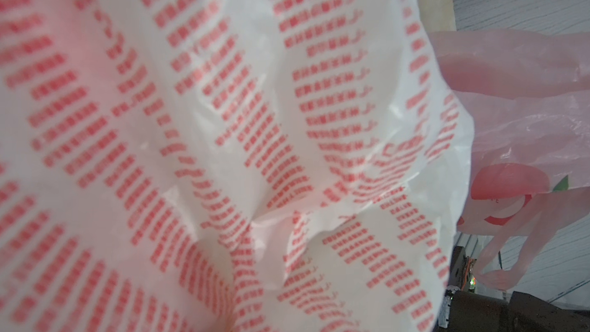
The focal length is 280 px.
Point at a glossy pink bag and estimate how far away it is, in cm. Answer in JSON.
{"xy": [551, 94], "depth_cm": 21.6}
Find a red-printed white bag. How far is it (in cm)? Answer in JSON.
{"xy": [169, 77], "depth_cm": 5.1}
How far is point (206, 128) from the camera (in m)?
0.058
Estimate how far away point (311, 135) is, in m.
0.076
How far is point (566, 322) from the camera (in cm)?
25.3
